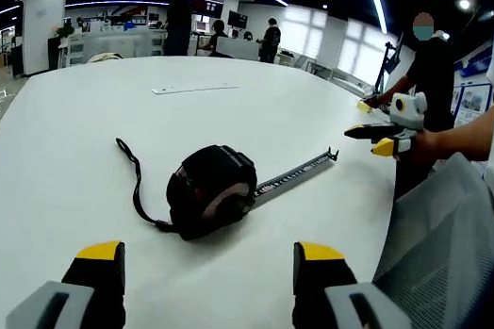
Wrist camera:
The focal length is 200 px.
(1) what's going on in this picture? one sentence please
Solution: a black tape measure with its blade partly pulled out sits on a white table in an office, with open gripper fingers in front and people in the background.
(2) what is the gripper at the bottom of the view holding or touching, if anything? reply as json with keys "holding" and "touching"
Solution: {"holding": null, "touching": null}
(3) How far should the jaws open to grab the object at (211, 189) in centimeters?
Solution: About 8.4 cm
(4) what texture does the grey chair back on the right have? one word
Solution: mesh
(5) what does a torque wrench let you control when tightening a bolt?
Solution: it lets you control how much twisting force you put on the bolt.
